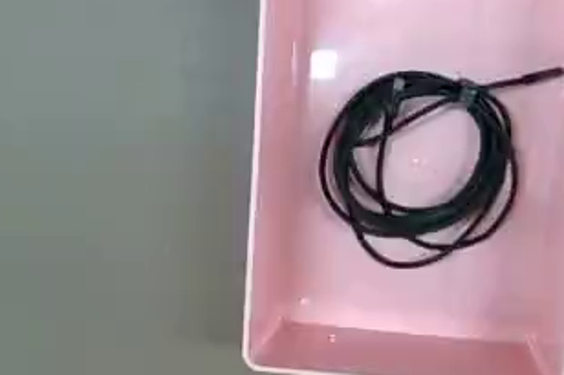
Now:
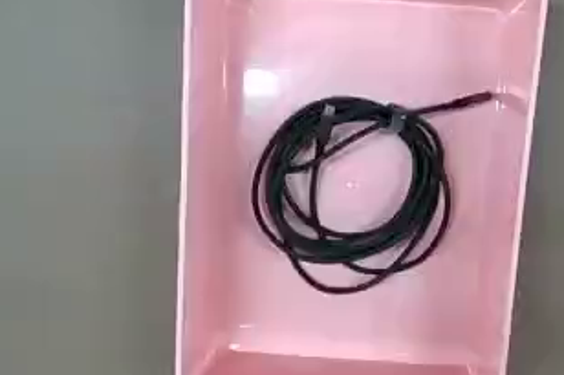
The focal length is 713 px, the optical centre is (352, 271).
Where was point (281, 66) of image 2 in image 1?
[353, 40]
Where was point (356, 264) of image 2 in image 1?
[420, 239]
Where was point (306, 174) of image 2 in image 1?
[373, 148]
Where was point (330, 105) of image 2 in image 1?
[400, 79]
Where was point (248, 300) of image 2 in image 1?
[313, 272]
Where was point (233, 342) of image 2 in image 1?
[295, 314]
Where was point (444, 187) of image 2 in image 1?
[511, 164]
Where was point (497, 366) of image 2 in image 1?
[561, 344]
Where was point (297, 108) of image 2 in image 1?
[367, 82]
